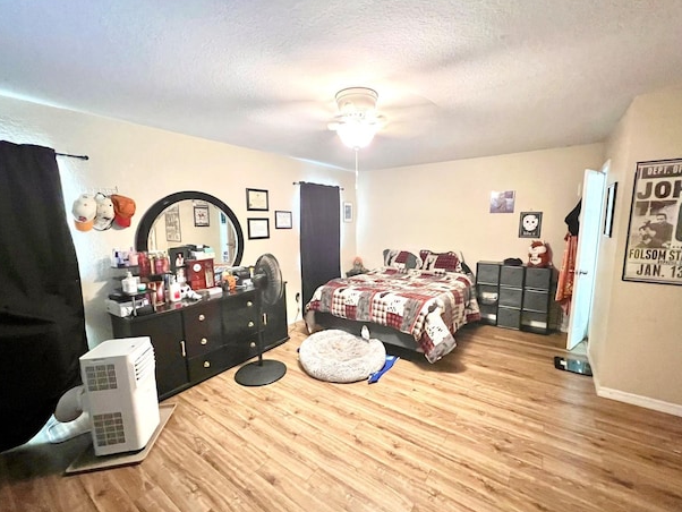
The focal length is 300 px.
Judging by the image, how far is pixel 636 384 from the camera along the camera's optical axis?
219 centimetres

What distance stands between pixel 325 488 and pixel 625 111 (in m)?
3.37

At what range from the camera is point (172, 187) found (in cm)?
289

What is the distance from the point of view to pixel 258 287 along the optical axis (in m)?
2.89

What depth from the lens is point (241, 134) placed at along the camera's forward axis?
2.94m

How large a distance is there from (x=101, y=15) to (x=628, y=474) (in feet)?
11.1

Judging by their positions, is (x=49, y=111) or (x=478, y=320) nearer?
(x=49, y=111)

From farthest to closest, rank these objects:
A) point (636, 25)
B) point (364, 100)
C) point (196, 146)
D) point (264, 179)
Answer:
point (264, 179)
point (196, 146)
point (364, 100)
point (636, 25)

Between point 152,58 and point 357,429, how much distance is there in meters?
2.49

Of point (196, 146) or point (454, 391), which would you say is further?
point (196, 146)

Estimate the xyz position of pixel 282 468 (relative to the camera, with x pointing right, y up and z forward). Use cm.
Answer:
(-34, -124, 173)

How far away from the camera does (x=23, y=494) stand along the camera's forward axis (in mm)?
1603

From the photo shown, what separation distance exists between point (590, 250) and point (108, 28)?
3962mm

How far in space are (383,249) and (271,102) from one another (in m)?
3.44

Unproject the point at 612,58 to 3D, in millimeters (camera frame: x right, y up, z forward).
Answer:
(1407, 1021, 1542)

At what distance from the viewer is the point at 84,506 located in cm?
152

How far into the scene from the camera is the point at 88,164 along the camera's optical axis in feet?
7.79

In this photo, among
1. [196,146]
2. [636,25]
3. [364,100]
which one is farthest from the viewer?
[196,146]

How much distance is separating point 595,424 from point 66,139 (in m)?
4.29

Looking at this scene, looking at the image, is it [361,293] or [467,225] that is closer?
[361,293]

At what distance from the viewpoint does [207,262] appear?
2922mm

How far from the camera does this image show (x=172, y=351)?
96.9 inches

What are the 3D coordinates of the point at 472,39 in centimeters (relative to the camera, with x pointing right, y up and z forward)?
(61, 99, 138)
